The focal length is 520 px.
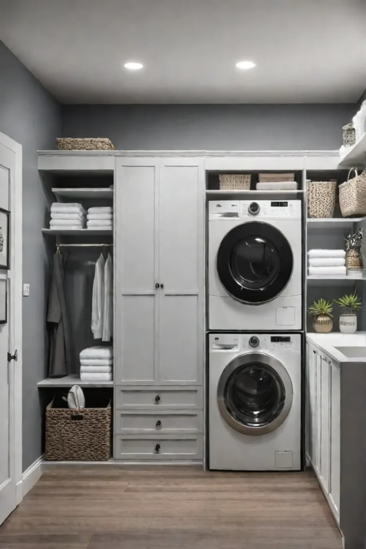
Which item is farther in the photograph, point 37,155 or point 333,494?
point 37,155

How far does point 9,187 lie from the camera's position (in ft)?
10.1

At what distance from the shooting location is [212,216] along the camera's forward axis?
3680mm

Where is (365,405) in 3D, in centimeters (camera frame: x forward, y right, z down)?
(253, 89, 64)

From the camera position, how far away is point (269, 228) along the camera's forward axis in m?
3.63

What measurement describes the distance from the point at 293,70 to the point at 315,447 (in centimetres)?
251

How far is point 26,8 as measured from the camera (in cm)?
271

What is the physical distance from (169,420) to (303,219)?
1.77 m

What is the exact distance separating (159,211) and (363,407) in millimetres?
1956

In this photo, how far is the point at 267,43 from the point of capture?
3.11 metres

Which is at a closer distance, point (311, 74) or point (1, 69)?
point (1, 69)

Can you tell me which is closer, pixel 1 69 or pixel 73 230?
pixel 1 69

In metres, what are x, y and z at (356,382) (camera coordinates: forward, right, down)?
(2.54, 0.85, 0.53)

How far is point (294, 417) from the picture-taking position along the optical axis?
3.61 m

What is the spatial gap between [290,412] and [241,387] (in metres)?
0.38

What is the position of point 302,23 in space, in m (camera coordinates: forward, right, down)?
(2.86, 0.66, -1.39)

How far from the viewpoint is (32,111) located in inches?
140

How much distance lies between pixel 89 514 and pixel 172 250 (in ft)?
5.92

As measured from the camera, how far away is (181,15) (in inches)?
110

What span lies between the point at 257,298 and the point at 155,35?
1.81 metres

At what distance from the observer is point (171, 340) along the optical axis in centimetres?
374
